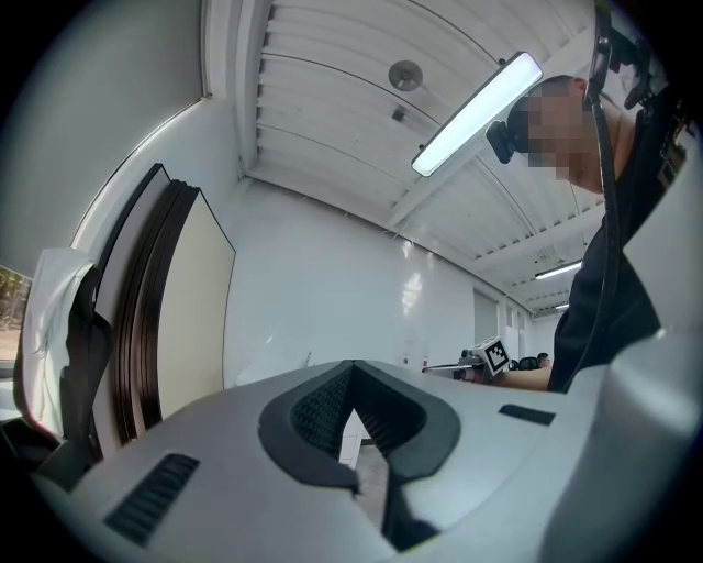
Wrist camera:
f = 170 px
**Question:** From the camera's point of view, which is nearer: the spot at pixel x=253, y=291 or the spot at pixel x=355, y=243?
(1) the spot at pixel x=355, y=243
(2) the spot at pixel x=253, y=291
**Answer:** 2

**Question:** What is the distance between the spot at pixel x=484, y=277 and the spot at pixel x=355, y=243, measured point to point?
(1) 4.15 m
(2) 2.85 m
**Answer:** 2

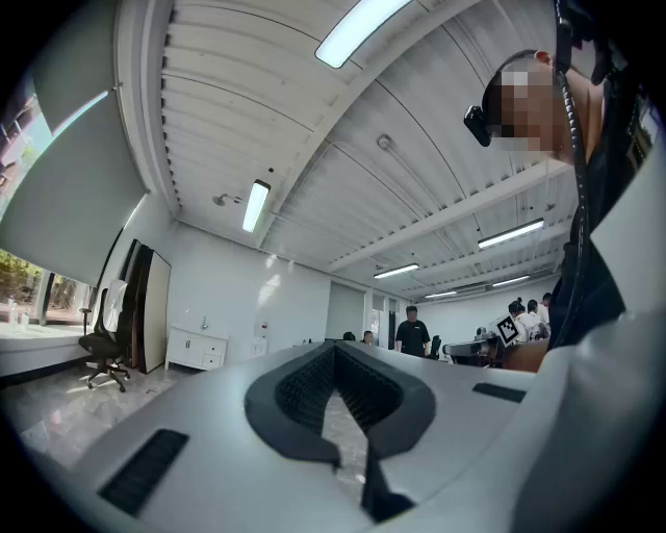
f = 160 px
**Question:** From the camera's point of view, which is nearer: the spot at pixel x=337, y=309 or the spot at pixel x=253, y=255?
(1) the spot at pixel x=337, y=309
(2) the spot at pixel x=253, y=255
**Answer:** 2

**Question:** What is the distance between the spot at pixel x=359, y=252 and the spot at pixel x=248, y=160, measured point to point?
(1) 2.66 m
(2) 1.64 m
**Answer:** 1

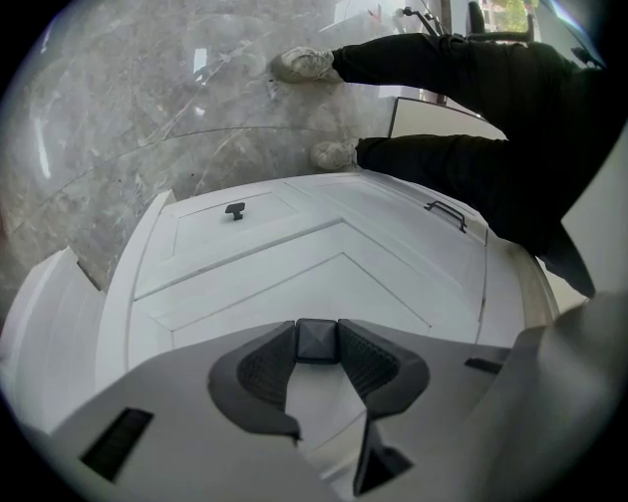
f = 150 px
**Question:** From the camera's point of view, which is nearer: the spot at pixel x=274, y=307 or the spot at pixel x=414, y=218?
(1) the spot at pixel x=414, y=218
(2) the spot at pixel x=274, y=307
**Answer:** 2

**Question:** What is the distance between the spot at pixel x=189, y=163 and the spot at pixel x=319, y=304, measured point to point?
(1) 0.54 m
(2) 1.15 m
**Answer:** 1

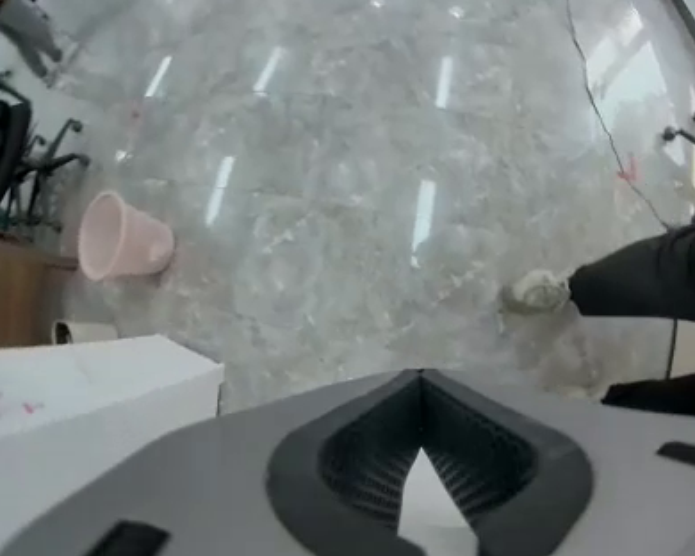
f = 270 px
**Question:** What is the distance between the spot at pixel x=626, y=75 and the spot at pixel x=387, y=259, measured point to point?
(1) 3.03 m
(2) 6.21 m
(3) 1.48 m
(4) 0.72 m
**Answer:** 3

